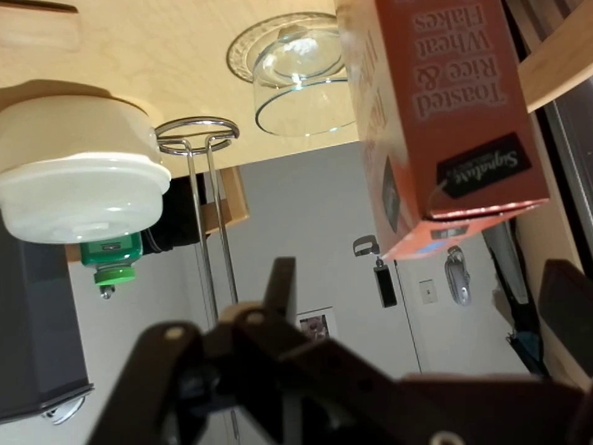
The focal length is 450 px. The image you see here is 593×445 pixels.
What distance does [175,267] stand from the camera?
85.28 inches

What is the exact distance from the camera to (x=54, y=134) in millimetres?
517

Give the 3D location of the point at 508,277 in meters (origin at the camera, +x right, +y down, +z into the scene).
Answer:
(0.936, 0.244, 1.935)

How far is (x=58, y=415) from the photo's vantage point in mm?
697

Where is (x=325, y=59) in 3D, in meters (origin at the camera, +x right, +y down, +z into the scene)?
(0.035, -0.195, 0.542)

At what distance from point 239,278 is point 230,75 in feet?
5.91

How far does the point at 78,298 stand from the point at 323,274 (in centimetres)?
119.0

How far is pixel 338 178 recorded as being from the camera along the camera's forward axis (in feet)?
7.62

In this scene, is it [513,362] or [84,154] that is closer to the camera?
[84,154]

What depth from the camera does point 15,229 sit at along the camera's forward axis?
0.55 m

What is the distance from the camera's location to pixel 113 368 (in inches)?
56.82

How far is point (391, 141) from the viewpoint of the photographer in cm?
19.1

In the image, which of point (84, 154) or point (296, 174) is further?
point (296, 174)

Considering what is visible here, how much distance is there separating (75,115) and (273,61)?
0.23 m

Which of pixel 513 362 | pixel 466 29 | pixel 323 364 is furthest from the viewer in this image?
pixel 513 362

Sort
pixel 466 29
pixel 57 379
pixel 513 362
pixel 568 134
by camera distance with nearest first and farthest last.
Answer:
1. pixel 466 29
2. pixel 57 379
3. pixel 568 134
4. pixel 513 362

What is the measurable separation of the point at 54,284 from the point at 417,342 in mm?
1786

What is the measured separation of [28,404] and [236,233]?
1.72 m

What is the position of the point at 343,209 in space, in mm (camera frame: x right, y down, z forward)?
(242, -65, 2291)

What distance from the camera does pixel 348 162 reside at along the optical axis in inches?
91.77

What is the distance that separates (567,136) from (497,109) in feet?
5.37

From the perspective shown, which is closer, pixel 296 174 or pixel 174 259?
pixel 174 259

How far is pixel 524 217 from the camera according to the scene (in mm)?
1798
